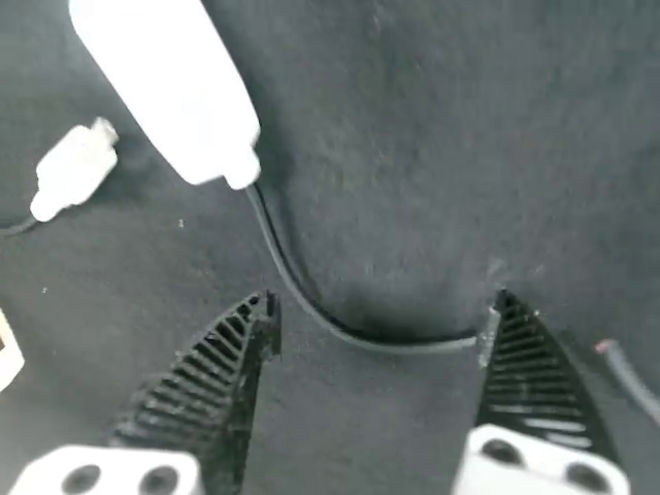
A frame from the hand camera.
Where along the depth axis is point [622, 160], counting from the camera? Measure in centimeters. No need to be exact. 13
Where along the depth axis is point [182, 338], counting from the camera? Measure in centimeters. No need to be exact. 20
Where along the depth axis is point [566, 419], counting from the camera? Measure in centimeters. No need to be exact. 8
